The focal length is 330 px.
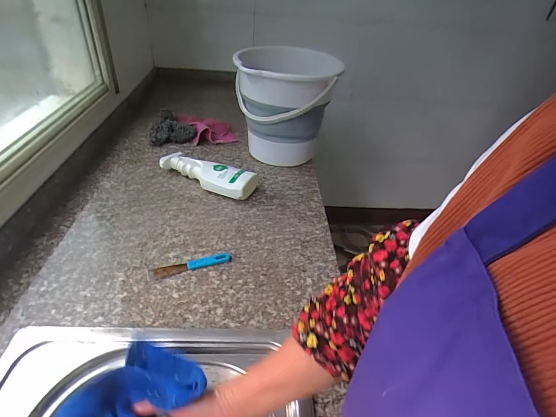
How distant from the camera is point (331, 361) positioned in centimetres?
31.4

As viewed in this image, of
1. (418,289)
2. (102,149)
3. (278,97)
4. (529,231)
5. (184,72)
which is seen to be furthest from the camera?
(184,72)

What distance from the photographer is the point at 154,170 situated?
0.739 m

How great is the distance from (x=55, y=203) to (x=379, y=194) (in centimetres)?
134.2

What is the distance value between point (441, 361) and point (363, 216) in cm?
154.1

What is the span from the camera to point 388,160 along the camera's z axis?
56.85 inches

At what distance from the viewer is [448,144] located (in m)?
1.458

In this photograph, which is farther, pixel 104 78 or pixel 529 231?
pixel 104 78

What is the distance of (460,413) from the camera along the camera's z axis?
14.3cm

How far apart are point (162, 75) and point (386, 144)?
89.7 centimetres

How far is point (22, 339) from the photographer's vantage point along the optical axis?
1.391ft

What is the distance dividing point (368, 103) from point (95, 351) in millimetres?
1042

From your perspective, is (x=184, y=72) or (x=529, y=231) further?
(x=184, y=72)

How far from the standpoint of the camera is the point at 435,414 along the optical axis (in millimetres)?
154

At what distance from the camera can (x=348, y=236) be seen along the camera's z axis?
1.651 m

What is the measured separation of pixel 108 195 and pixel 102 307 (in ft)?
0.884

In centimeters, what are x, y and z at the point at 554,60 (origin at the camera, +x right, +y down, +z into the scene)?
(113.9, -60.8, 135.3)

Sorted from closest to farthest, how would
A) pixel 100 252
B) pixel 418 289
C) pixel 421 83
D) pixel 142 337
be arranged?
pixel 418 289 < pixel 142 337 < pixel 100 252 < pixel 421 83

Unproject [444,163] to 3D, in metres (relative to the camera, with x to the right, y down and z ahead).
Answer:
(0.778, -0.209, 1.530)

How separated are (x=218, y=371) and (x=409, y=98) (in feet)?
3.673

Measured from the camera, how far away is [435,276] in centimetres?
20.5

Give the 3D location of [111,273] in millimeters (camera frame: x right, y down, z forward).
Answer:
(-267, 104, 525)

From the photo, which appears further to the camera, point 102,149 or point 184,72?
point 184,72
